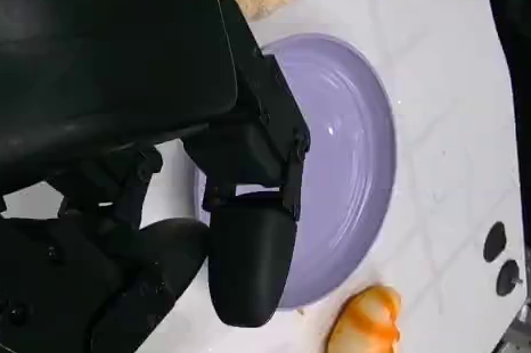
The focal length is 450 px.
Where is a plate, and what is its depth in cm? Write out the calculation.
Pixel: (335, 85)
Opposite edges: (326, 35), (341, 283)
Size in the image = sqrt((341 - 326)^2 + (283 - 35)^2) = 248 px
Physical size: about 19.4 cm
Depth = focal length * physical size / size in the image = 450 * 19.4 / 248 = 35.2 cm
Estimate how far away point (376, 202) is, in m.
0.388
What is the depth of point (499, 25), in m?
0.735
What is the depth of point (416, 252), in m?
0.482
